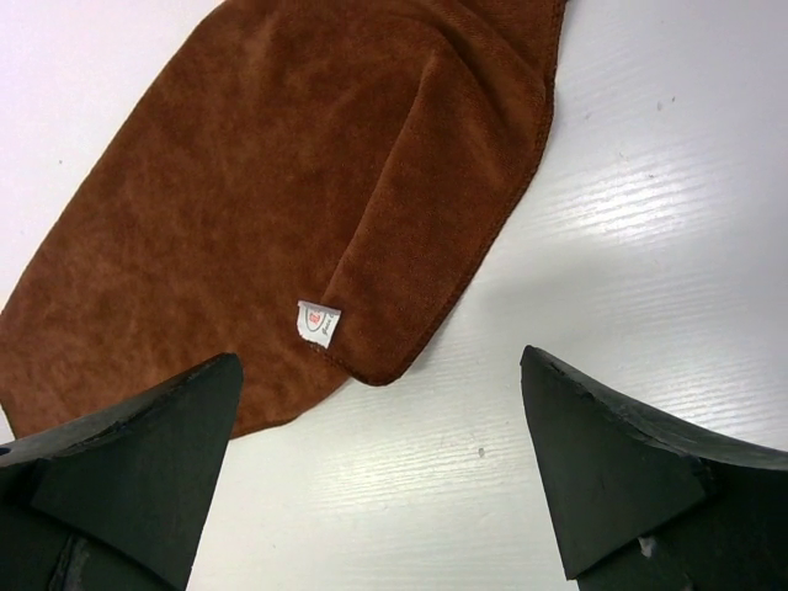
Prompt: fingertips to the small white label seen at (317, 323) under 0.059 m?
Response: no

